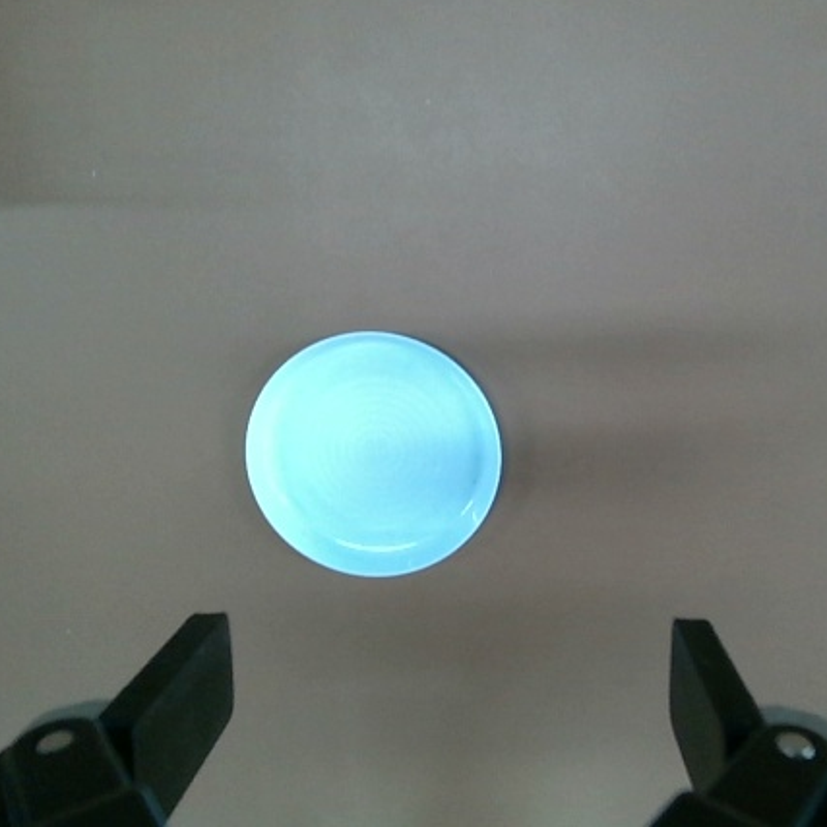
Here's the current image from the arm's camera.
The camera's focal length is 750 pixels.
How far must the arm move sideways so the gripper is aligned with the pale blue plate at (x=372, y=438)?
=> Best guess: 0.086 meters to the left.
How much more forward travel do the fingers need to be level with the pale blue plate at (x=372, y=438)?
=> 0.392 meters.
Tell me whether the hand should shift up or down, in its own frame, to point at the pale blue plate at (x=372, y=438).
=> It's down.
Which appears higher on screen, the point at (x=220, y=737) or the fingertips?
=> The fingertips are higher in the photo.
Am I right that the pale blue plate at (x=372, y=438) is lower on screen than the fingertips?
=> No.
